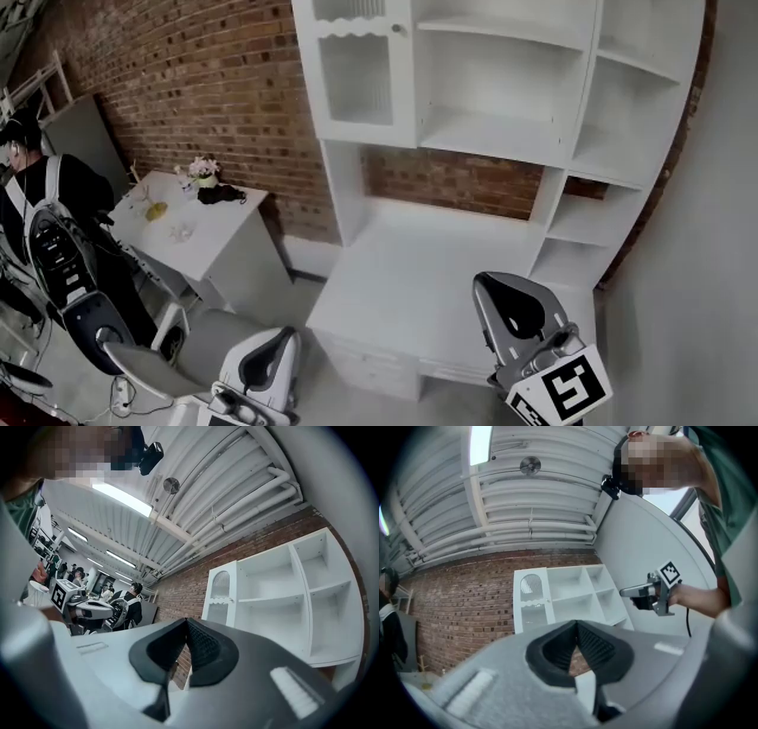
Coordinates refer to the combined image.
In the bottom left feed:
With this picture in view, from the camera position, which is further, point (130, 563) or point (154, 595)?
point (154, 595)

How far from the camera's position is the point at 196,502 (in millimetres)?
1124

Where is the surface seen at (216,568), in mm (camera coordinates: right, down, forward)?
(268, -73, 822)

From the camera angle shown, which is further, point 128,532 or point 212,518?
point 128,532

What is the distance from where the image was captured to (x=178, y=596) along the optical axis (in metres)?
1.841

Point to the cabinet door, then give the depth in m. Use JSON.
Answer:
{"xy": [218, 596], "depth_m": 0.686}

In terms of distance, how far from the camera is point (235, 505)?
2.399ft

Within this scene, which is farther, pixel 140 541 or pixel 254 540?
pixel 140 541

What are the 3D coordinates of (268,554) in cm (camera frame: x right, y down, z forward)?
(55.6, -14.7, 48.3)

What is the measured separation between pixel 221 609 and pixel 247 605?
19.7 cm

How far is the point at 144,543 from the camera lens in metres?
2.277

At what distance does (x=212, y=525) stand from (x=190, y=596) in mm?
1147

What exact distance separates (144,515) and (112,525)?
163.7 centimetres

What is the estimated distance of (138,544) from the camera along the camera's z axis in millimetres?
2376

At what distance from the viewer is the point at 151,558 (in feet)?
9.705

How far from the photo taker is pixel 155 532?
1.871 metres

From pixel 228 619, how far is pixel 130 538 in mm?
2903

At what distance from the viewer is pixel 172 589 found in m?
2.252
